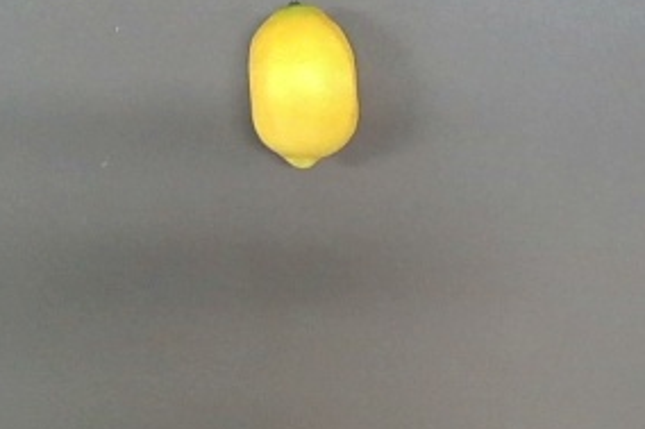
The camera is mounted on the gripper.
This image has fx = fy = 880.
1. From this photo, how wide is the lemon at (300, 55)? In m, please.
0.056 m.
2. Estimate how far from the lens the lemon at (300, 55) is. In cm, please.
47.1 cm.
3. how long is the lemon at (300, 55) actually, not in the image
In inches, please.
3.6 in.
